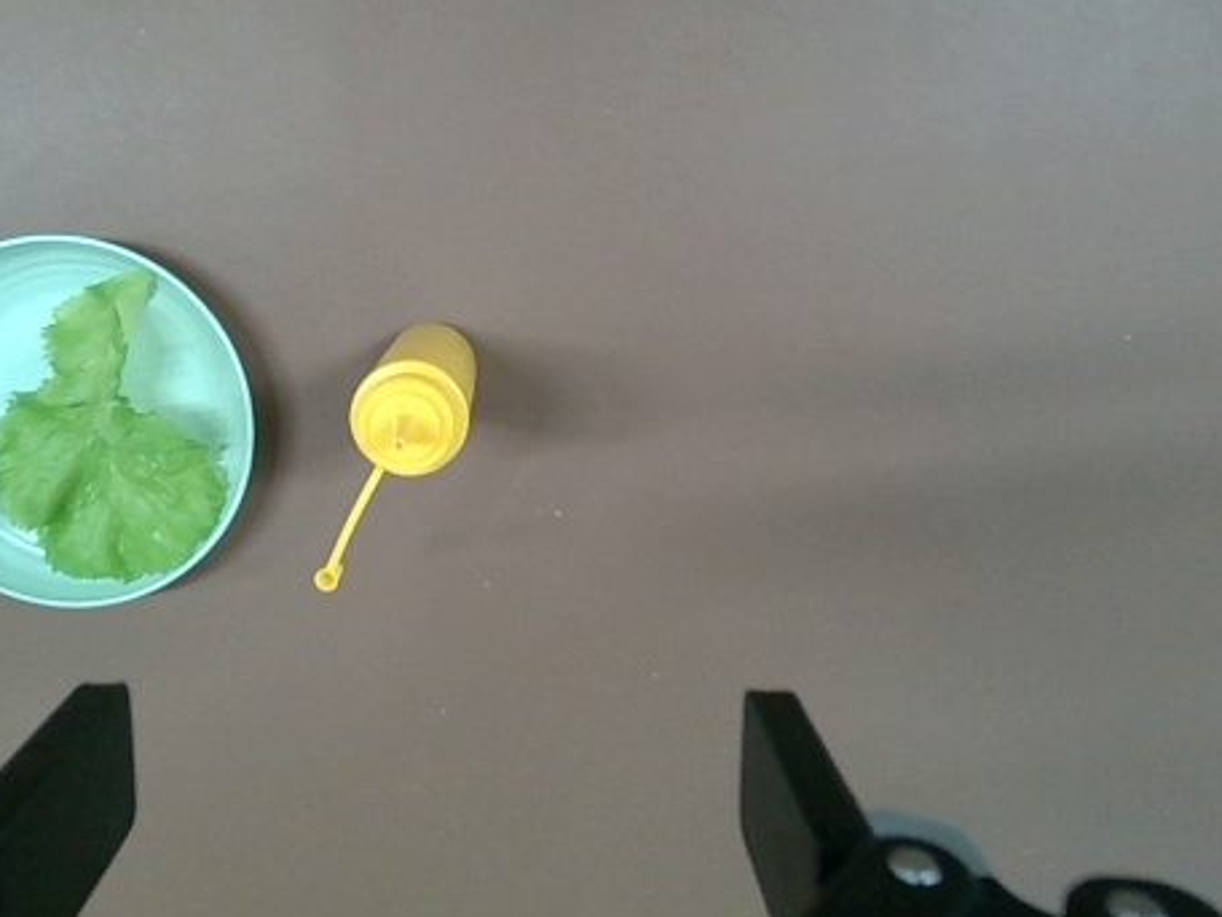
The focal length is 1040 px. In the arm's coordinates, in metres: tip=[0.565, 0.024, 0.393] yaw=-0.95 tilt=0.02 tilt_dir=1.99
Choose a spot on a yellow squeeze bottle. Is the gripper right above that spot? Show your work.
Yellow squeeze bottle: pixel (411, 406)
Where the gripper would land: (499, 364)
Gap right in the picture ≈ -0.031 m
Gap up in the picture ≈ 0.005 m (measured parallel to the ground, though from here the point appears below the landing spot)
Picture right, in the arm's axes = (cos(yaw), sin(yaw)) = (cos(-0.95), sin(-0.95)) = (0.582, -0.813)
Picture up, in the arm's axes = (-sin(yaw), cos(yaw)) = (0.813, 0.582)
Move = gap right · picture right + gap up · picture up = -0.031 · (0.582, -0.813) + 0.005 · (0.813, 0.582) = (-0.014, 0.028) m
New position = tip + move = (0.565, 0.024) + (-0.014, 0.028) = (0.551, 0.052) m
Distance to move = √((-0.014)² + 0.028²) = 0.031 m
Lined up (within 0.02 m)? 0.031 ≥ 0.02, so no
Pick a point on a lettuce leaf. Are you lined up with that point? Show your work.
Lettuce leaf: pixel (119, 494)
Where the gripper would land: (499, 364)
Gap right in the picture ≈ -0.203 m
Gap up in the picture ≈ -0.066 m
Picture right, in the arm's axes = (cos(yaw), sin(yaw)) = (cos(-0.95), sin(-0.95)) = (0.582, -0.813)
Picture up, in the arm's axes = (-sin(yaw), cos(yaw)) = (0.813, 0.582)
Move = gap right · picture right + gap up · picture up = -0.203 · (0.582, -0.813) + (-0.066) · (0.813, 0.582) = (-0.172, 0.127) m
New position = tip + move = (0.565, 0.024) + (-0.172, 0.127) = (0.393, 0.151) m
Distance to move = √((-0.172)² + 0.127²) = 0.214 m
Lined up (within 0.02 m)? 0.214 ≥ 0.02, so no
